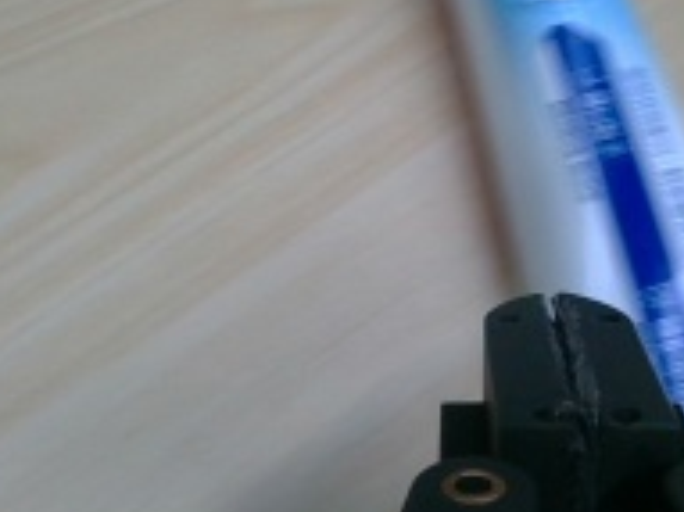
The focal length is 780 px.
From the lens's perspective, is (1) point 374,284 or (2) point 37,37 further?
(2) point 37,37

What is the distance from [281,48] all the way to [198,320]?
0.252 ft

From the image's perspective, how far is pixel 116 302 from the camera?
0.161 meters

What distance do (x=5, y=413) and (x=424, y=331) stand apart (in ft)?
0.252

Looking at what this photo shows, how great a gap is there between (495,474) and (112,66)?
0.155 metres

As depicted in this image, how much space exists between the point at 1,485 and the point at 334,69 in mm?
115

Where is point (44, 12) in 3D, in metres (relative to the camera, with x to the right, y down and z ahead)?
(-0.069, -0.058, 0.205)

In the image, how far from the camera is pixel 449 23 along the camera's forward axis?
20.6 cm

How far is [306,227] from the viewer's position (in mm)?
170

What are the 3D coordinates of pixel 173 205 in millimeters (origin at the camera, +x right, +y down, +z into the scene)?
(-34, -10, 173)

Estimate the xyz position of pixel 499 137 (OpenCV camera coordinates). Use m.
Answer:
(0.035, -0.026, 0.169)

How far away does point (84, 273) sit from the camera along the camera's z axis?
16.4cm

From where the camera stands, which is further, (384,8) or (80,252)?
(384,8)

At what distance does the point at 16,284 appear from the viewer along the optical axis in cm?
16.3

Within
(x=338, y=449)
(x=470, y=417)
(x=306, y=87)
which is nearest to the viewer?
(x=470, y=417)

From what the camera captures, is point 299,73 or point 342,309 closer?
point 342,309

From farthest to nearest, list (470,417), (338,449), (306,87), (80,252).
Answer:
(306,87), (80,252), (338,449), (470,417)

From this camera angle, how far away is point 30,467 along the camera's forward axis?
143mm

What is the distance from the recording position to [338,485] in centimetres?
13.9

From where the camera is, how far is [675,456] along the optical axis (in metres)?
0.072

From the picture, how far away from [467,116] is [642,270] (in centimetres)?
6.6

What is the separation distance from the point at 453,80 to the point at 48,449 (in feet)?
0.396

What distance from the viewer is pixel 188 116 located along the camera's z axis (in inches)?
7.36
